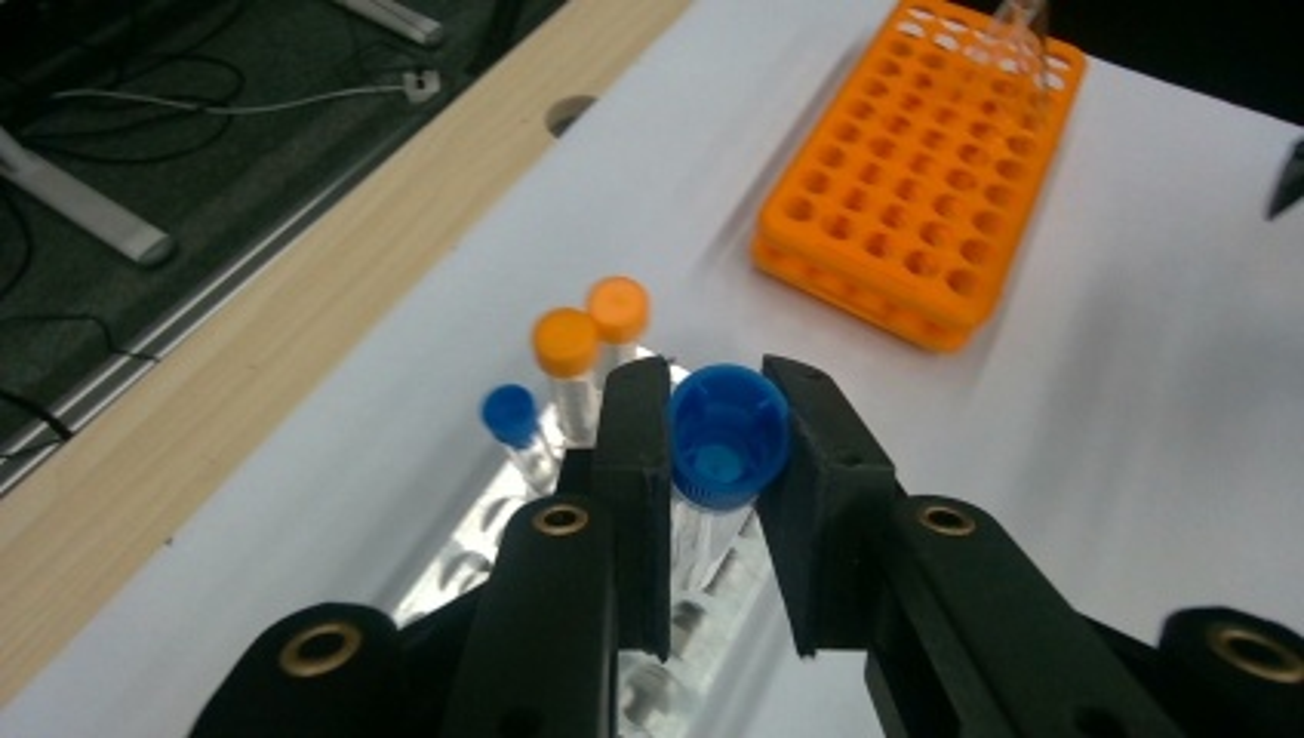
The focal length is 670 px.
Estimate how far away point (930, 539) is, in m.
0.07
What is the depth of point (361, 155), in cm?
133.7
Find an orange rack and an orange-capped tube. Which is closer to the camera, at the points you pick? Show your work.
Orange rack: at (902, 198), depth: about 36.7 cm
Orange-capped tube: at (564, 330), depth: about 20.9 cm
Compare the depths: 20.9 < 36.7
Answer: orange-capped tube
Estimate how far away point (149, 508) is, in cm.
32.6
